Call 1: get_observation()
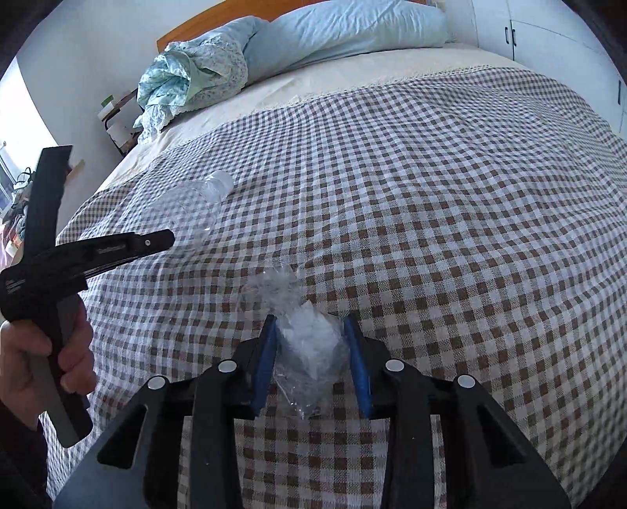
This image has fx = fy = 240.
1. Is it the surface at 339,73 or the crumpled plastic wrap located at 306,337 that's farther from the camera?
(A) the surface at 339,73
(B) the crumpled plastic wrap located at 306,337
(A) the surface at 339,73
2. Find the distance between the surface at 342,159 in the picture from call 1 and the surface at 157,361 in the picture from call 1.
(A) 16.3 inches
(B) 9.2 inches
(B) 9.2 inches
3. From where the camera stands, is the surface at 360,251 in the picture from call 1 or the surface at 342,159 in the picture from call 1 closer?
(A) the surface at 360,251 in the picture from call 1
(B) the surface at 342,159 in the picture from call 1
(A) the surface at 360,251 in the picture from call 1
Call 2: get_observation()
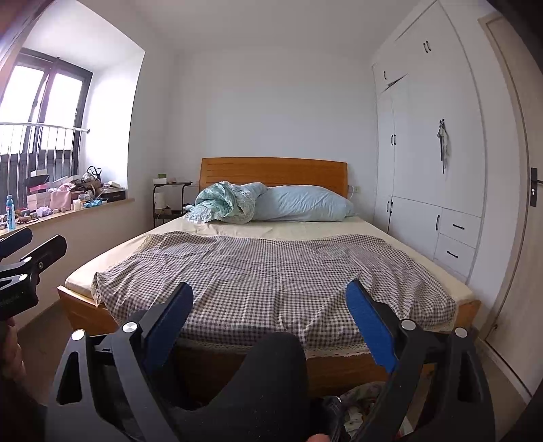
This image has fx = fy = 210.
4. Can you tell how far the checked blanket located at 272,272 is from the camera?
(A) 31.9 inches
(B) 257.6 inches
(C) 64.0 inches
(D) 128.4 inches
(A) 31.9 inches
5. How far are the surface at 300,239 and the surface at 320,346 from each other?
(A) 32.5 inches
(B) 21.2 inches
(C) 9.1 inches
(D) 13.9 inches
(A) 32.5 inches
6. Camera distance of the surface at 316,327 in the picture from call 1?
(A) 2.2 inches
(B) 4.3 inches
(B) 4.3 inches
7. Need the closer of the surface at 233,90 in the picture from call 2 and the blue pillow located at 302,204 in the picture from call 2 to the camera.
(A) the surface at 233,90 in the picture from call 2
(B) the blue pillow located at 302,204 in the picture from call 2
(B) the blue pillow located at 302,204 in the picture from call 2
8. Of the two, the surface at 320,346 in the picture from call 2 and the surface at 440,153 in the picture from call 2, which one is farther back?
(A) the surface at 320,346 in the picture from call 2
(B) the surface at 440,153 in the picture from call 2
(B) the surface at 440,153 in the picture from call 2
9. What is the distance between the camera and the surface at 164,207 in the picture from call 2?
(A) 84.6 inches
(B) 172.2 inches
(A) 84.6 inches
